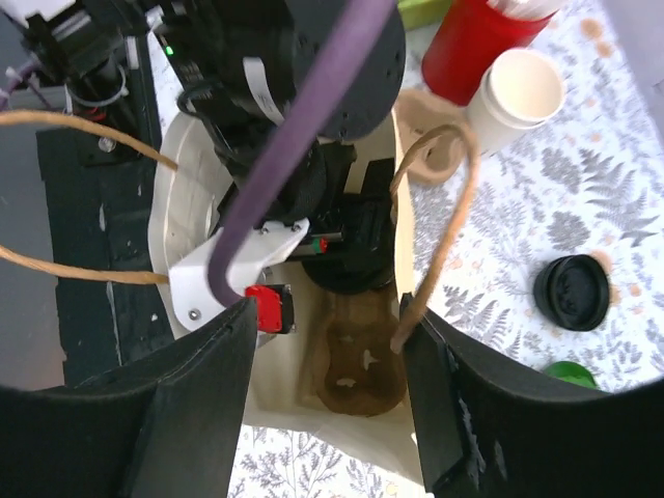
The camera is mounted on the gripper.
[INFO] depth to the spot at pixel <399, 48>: 15 cm.
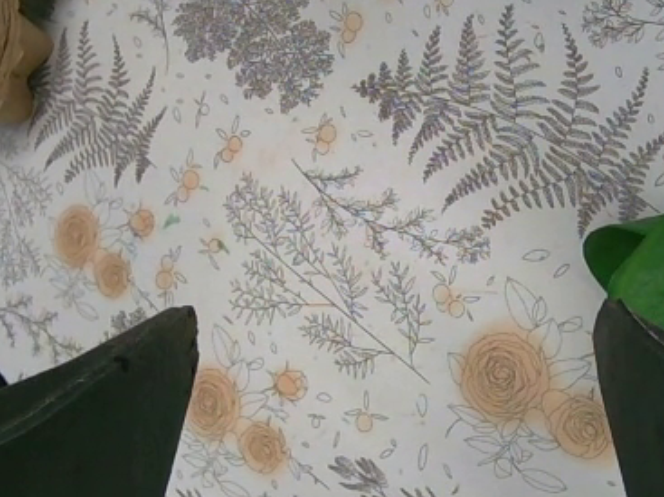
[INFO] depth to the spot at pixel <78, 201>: 47 cm.
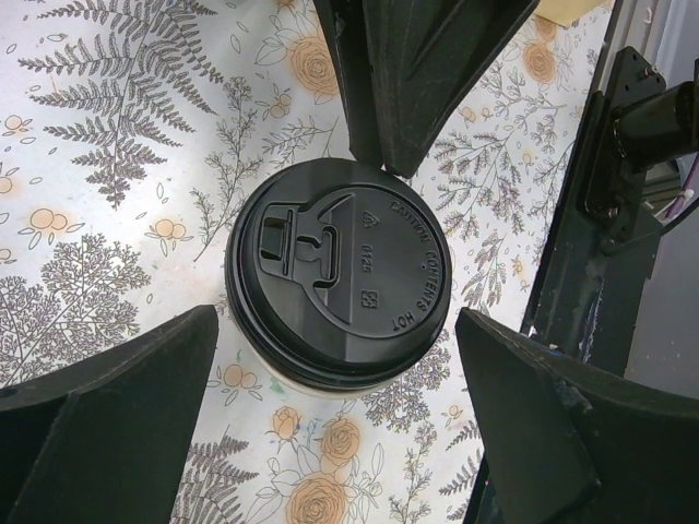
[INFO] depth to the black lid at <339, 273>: 14 cm.
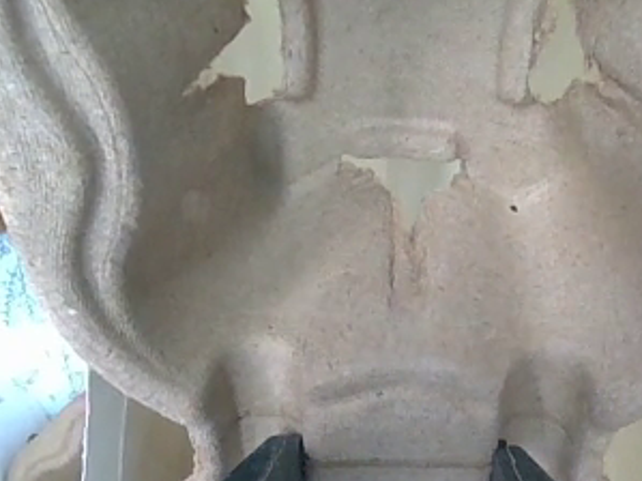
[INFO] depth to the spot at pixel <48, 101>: 10 cm.
